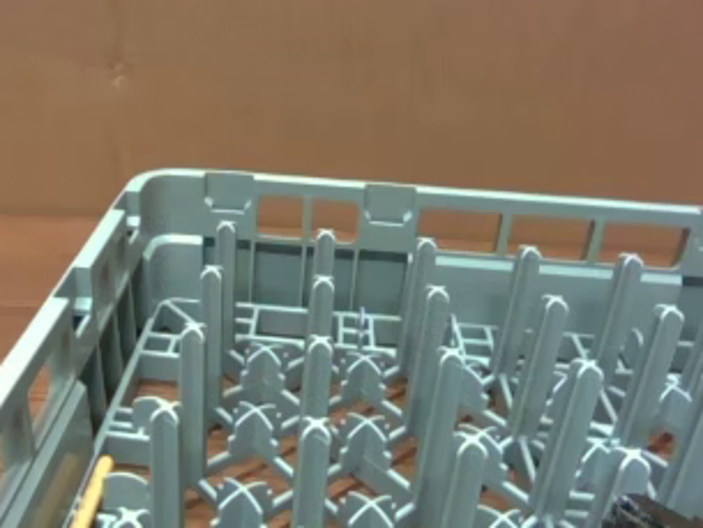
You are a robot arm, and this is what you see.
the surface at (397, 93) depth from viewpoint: 583 millimetres
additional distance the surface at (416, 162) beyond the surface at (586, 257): 142 millimetres
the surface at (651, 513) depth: 92 millimetres
